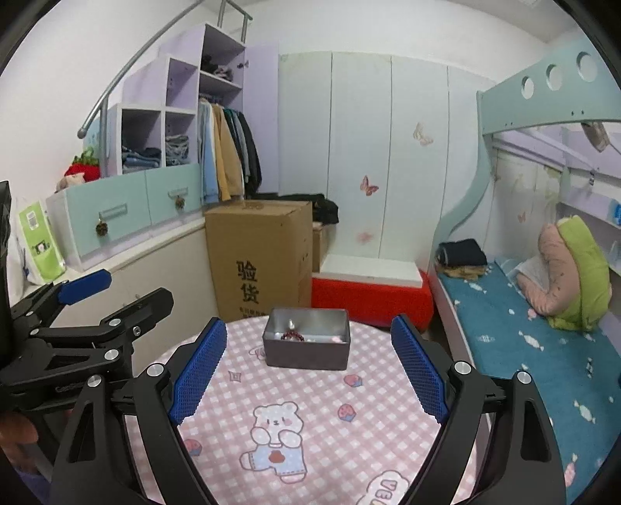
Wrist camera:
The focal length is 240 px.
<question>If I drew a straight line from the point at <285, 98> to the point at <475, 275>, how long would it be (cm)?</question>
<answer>171.4 cm.</answer>
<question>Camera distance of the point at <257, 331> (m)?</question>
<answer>0.487 m.</answer>
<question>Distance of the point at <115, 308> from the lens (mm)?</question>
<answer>626 mm.</answer>
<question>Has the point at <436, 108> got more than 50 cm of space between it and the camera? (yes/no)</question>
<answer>Yes.</answer>
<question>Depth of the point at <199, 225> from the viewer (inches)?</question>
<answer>41.9 in.</answer>
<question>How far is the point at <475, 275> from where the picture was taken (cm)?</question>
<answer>122.7 cm.</answer>
